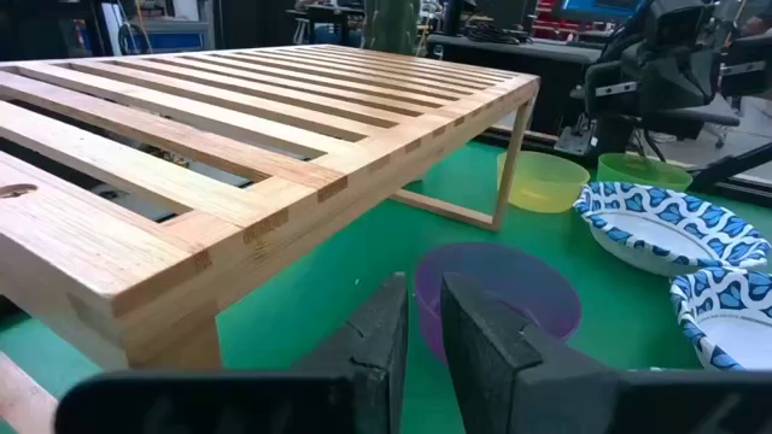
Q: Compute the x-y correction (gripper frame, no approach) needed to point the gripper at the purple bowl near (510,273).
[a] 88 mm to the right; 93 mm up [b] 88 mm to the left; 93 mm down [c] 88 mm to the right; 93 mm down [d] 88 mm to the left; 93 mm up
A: [c]
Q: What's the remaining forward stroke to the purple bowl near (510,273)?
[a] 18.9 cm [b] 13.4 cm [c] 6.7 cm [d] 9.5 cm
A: [a]
